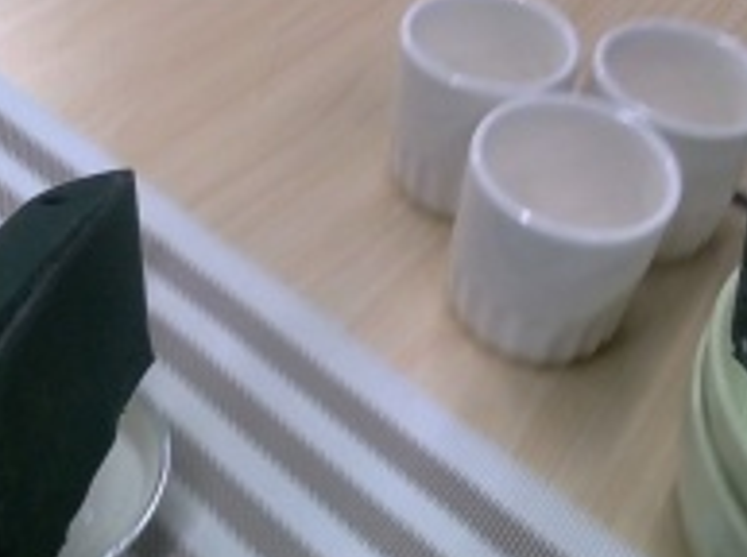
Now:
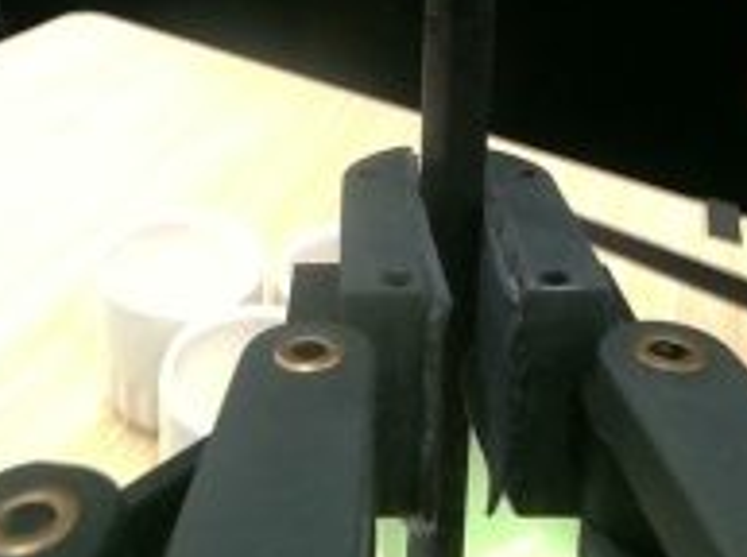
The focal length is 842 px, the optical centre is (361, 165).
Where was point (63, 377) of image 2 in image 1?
[348, 147]
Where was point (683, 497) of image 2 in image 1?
on the gripper
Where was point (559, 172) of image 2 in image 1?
out of view
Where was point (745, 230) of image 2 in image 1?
out of view
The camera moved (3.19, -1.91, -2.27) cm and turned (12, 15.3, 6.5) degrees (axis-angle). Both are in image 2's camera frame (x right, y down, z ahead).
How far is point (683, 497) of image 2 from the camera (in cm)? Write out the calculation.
In image 1: it moves with the camera, so can't triangulate
Depth by eye ≈ 5.5 cm
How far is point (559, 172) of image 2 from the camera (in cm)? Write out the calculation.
In image 1: out of view, so can't triangulate
Depth by eye ≈ 56.8 cm
